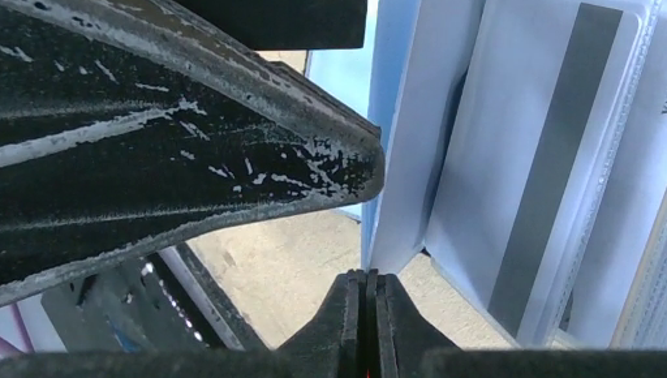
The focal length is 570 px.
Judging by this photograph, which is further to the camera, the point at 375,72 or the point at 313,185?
the point at 375,72

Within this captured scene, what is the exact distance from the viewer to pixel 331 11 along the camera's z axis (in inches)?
5.11

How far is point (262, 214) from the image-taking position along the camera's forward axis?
3.69 inches

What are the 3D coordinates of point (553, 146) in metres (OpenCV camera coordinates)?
(0.054, -0.010, 0.136)

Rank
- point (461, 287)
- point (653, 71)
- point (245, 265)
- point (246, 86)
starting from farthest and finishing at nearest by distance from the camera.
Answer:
point (245, 265) > point (461, 287) > point (653, 71) > point (246, 86)

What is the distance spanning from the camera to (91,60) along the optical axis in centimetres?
7.2

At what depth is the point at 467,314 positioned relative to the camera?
0.195m

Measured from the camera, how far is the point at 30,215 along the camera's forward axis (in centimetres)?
9.0

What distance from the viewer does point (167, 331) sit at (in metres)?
0.324

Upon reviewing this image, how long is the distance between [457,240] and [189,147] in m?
0.105

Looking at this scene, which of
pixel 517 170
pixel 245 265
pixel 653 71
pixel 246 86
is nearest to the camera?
pixel 246 86

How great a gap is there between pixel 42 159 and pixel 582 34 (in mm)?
113

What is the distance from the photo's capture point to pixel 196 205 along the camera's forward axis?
0.091 meters

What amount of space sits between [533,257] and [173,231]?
9.2 centimetres

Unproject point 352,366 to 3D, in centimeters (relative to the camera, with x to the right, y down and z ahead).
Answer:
(0.3, 2.6, 8.3)

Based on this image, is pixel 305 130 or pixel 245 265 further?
pixel 245 265

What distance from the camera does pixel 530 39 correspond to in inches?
5.57

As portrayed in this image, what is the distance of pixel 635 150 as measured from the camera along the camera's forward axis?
126mm

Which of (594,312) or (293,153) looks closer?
(293,153)

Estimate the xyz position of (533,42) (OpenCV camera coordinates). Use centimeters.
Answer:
(5.2, -3.8, 14.0)

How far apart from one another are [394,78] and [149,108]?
83mm

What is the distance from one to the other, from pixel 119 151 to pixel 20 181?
0.016m
